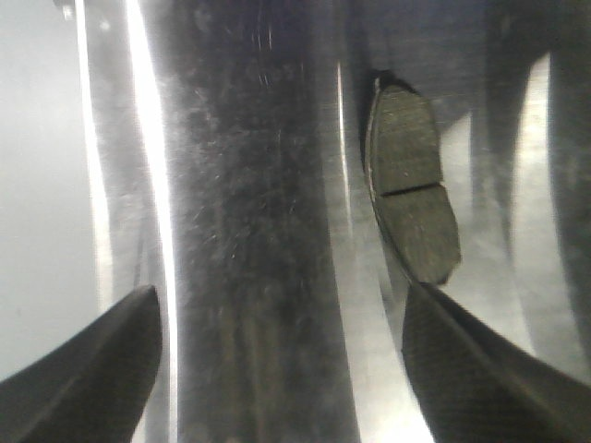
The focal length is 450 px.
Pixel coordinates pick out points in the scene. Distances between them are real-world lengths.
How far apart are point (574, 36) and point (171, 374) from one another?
0.937 feet

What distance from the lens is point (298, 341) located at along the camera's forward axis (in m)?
0.24

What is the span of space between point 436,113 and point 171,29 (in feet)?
0.49

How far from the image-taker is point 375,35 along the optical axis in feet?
0.83

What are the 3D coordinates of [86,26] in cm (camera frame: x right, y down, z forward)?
(-10.4, -9.1, 24.1)

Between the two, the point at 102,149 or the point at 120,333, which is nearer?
the point at 120,333

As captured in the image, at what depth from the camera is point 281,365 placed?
236 millimetres

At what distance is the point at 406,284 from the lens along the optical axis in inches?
9.39

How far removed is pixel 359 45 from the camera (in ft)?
0.82

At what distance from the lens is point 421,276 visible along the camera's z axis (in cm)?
23.6

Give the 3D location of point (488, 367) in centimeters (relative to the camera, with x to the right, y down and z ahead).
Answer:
(3.4, 2.8, 7.8)

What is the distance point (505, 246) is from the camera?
0.25 m

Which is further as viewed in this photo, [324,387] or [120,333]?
[324,387]

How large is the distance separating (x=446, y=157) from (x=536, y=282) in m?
0.08

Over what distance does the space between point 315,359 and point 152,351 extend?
0.469 feet

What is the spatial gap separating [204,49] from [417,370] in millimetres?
198

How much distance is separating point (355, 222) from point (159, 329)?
0.14m

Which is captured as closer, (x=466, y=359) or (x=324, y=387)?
(x=466, y=359)

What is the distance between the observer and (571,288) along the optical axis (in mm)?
247

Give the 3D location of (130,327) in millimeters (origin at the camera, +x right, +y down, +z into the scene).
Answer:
(-33, 27, 98)

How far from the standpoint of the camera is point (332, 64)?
249mm
